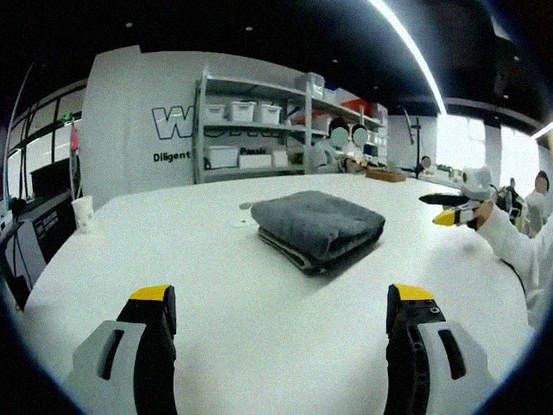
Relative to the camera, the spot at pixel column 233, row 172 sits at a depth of 85.5 inches.
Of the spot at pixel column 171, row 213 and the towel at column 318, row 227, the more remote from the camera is the spot at pixel column 171, row 213.
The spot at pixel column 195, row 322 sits 5.4 inches from the camera.
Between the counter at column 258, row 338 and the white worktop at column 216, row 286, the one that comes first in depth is the counter.
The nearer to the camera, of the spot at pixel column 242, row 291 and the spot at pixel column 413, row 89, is the spot at pixel column 242, row 291.
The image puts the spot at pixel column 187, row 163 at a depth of 87.8 inches.
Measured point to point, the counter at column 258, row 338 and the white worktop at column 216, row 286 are 3.5 inches apart.
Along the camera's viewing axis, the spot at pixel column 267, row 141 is 112.6 inches out.
